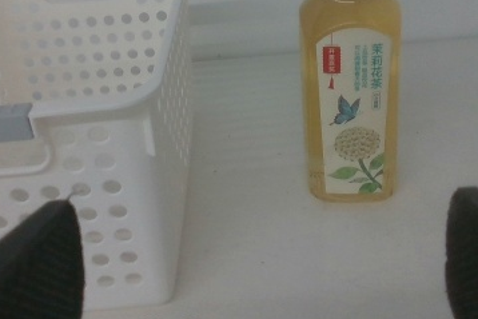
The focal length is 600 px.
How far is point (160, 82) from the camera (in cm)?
27.5
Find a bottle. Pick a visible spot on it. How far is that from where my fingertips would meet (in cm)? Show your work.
Where the fingertips would meet: pixel (270, 231), depth ~ 11.9 cm
Bottle: pixel (349, 8), depth ~ 34.0 cm
Ahead = object depth - fingertip depth = 34.0 - 11.9 = 22.1 cm
Right of the fingertips ~ 5.1 cm
Down from the fingertips ~ -7.2 cm
Total distance = sqrt(ahead**2 + right**2 + down**2) = sqrt(22.1**2 + 5.1**2 + (-7.2)**2) = 23.8 cm
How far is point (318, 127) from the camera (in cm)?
37.5
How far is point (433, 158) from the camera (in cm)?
44.7
